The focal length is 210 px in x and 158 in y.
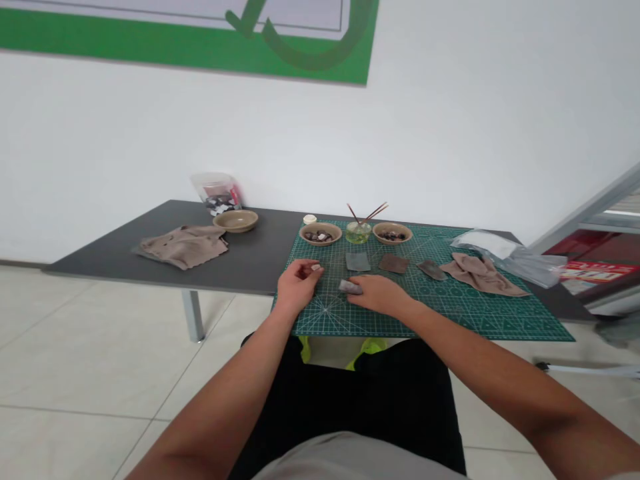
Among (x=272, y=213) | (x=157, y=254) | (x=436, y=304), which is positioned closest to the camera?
(x=436, y=304)

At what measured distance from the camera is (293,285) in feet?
1.295

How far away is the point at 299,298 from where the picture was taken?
384mm

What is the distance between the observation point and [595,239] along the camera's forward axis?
3.870 ft

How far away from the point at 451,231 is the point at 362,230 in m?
0.327

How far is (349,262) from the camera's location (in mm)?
511

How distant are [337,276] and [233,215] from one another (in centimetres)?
38.3

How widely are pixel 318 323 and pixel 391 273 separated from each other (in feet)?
0.731

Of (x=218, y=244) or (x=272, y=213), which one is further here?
(x=272, y=213)

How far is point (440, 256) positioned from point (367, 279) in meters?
0.300

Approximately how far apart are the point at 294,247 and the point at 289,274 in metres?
0.177

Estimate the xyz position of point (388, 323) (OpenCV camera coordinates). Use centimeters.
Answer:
(13.5, 21.8, 38.9)

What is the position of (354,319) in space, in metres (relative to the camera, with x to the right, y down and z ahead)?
(0.070, 0.208, 0.403)

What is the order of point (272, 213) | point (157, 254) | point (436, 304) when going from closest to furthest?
point (436, 304)
point (157, 254)
point (272, 213)

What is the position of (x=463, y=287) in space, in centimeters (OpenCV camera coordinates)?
(34.0, 14.9, 44.9)

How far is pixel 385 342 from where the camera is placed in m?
0.927

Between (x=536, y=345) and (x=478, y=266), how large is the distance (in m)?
1.100

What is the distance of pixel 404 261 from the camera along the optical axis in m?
0.522

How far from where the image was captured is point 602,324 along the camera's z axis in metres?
1.069

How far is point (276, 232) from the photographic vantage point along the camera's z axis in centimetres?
67.9

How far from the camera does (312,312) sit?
16.60 inches

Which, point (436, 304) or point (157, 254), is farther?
point (157, 254)
